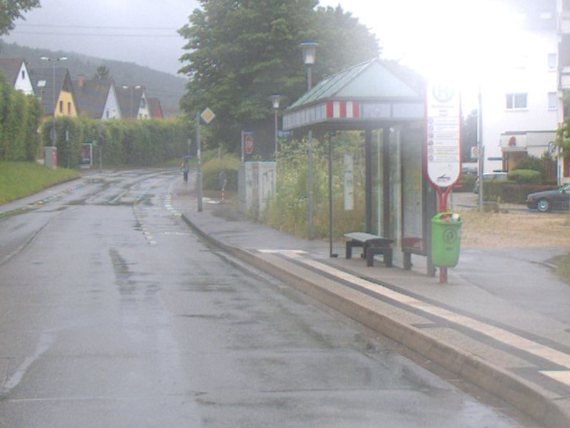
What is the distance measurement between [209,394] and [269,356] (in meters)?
2.16

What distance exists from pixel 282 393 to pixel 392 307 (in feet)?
15.6

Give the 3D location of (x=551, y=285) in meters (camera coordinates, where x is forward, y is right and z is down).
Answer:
(18.11, 3.81, 0.96)

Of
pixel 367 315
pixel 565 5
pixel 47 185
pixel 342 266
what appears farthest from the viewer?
pixel 47 185

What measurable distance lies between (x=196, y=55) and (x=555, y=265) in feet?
158

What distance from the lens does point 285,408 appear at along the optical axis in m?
8.84

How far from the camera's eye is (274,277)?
62.6ft

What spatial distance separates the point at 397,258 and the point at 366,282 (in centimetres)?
459

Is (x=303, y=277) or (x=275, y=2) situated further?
(x=275, y=2)

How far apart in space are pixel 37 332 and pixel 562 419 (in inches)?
244

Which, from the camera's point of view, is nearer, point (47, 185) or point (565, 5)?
point (565, 5)

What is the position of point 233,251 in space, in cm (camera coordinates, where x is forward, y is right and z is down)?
(2622, -107, 73)

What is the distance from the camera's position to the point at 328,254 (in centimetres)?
2337

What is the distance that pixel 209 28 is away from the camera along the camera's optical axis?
70.1 m

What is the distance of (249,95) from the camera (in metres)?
67.7

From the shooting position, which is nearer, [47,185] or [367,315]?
[367,315]

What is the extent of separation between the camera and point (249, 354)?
37.2 ft

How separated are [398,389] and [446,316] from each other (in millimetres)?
3375

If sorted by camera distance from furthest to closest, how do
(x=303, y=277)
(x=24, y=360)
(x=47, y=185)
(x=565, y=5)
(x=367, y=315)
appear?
(x=47, y=185) > (x=565, y=5) > (x=303, y=277) > (x=367, y=315) > (x=24, y=360)

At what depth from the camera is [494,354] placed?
10287mm

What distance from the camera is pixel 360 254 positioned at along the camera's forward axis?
77.6 feet

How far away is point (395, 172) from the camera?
74.9 ft

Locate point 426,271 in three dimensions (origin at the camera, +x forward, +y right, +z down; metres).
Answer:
(19.88, 2.23, 0.86)
